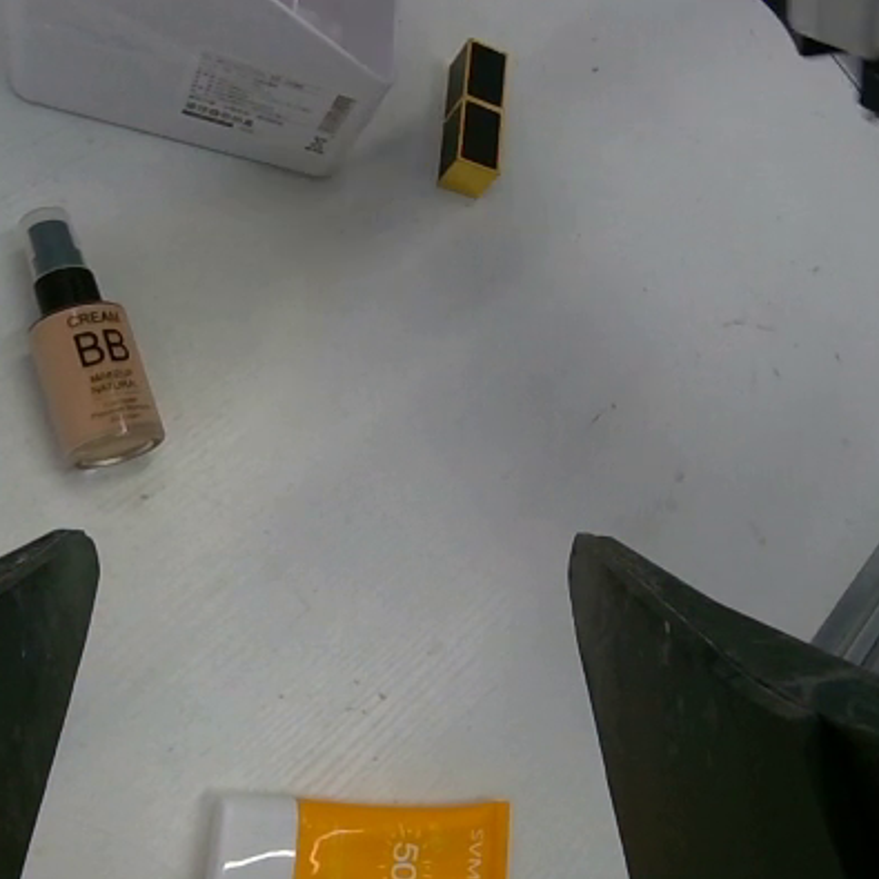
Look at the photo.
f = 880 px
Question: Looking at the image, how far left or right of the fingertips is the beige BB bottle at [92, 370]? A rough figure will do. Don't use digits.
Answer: Left: nine centimetres

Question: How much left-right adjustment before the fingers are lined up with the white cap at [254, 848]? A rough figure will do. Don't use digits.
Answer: Left: three centimetres

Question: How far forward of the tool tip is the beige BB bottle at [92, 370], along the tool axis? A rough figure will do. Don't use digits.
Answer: Thirteen centimetres

